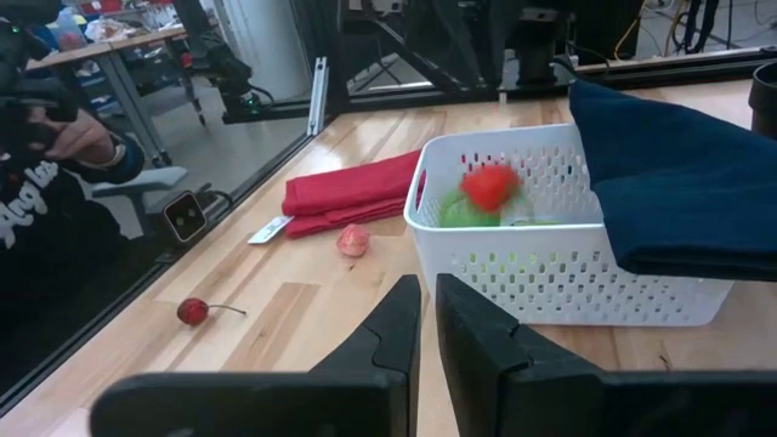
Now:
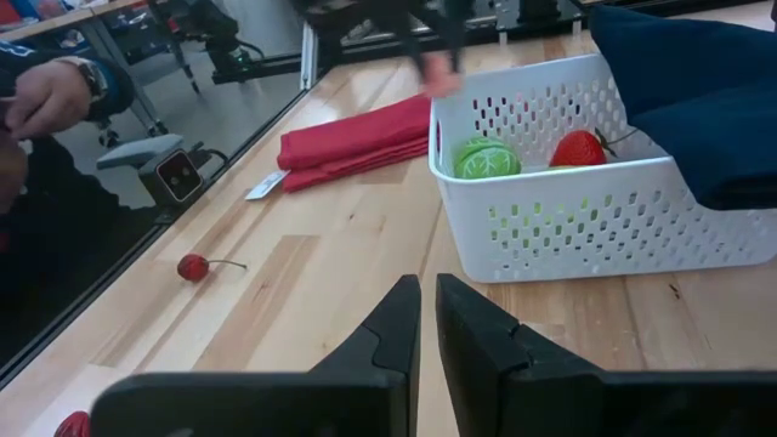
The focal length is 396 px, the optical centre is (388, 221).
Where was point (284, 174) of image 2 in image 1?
[288, 220]
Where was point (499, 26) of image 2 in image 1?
[500, 86]
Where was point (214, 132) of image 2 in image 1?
[220, 172]
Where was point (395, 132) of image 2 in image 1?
[397, 185]
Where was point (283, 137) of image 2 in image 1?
[288, 183]
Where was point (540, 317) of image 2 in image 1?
hidden
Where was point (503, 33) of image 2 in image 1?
[502, 93]
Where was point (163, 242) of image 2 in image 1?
[163, 282]
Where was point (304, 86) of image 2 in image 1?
[310, 132]
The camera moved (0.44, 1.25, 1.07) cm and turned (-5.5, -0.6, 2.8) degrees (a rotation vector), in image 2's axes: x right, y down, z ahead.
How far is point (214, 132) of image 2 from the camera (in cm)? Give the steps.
In image 1: (220, 172)
Lens distortion: small
With the camera's turn undone = (220, 172) rotated by (5.5, 0.6, -2.8) degrees = (219, 141)
Shift in y = 141 - 132 = 9 px, too small to triangulate
Depth by eye ≈ 59.7 cm
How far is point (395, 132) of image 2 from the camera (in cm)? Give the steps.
In image 1: (397, 185)
Lens distortion: small
With the camera's turn undone = (397, 185) rotated by (5.5, 0.6, -2.8) degrees = (399, 146)
Shift in y = 146 - 132 = 14 px
Pixels from centre = 146 - 221 = -75 px
Depth = (focal length · move down - pixels from centre · move ahead) / shift = (396 · 1.25 - (-75) · 1.07) / 14 = (495 - (-80.25)) / 14 = 575.25 / 14 = 41.1 cm
